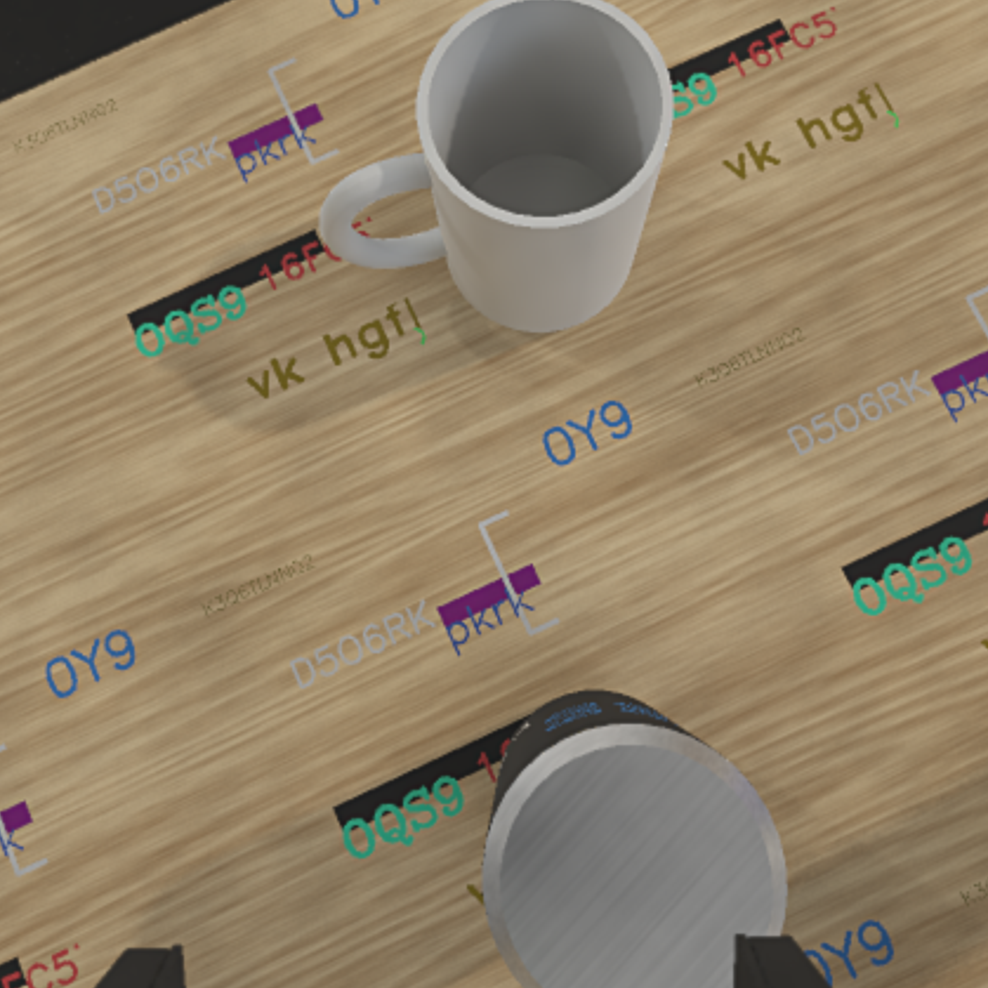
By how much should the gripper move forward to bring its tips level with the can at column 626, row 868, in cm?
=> Looks like 6.4 cm.
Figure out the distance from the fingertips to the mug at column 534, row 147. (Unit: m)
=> Estimated at 0.287 m.
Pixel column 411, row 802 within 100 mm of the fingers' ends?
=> no
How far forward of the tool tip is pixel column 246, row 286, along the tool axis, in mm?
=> Around 243 mm forward.
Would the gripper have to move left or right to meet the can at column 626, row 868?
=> Confirmed: right.
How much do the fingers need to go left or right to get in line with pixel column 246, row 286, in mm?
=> Roughly 82 mm left for pixel column 246, row 286.
